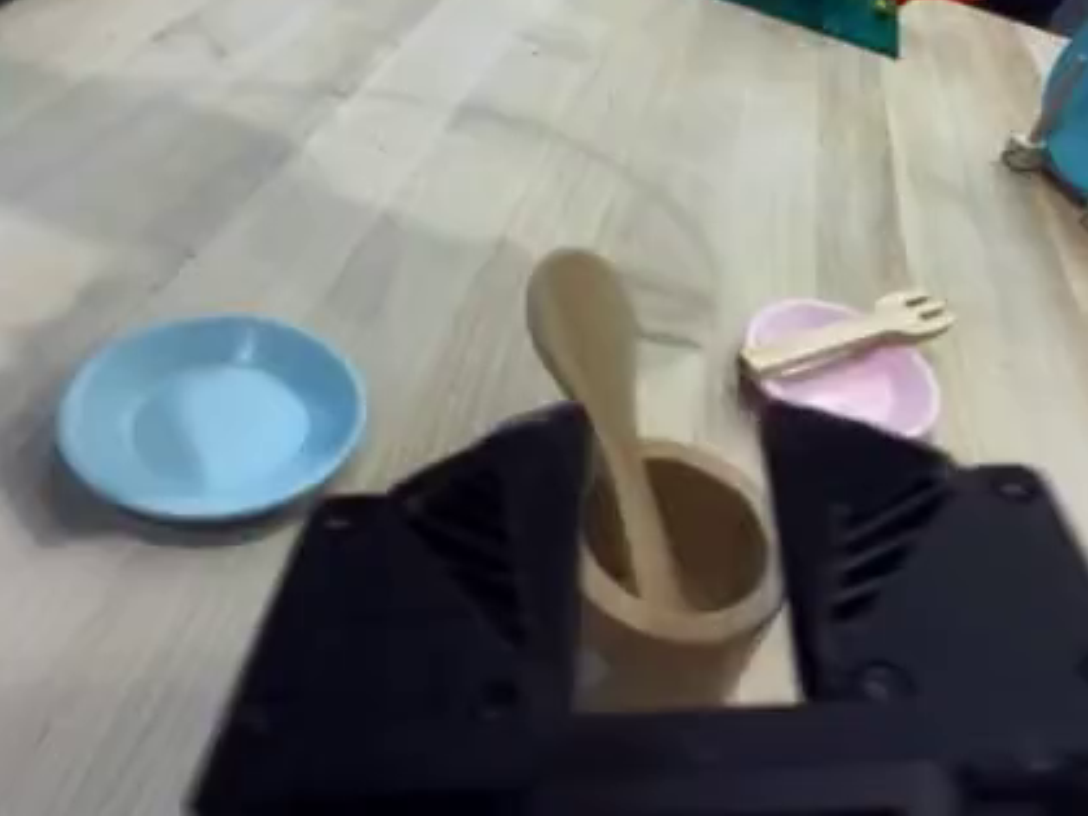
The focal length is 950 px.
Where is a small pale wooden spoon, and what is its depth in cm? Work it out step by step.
Position in the image: (580, 310)
Edges: (553, 253), (675, 557)
Span in the image = sqrt((675 - 553)^2 + (557 - 253)^2) = 328 px
Actual span ≈ 8.2 cm
Depth = focal length * actual span / span in the image = 950 * 8.2 / 328 = 23.7 cm
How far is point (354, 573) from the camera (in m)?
0.13
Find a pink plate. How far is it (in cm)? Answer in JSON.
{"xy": [873, 388], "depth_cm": 36.8}
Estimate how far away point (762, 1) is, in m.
0.69
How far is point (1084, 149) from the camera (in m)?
0.56
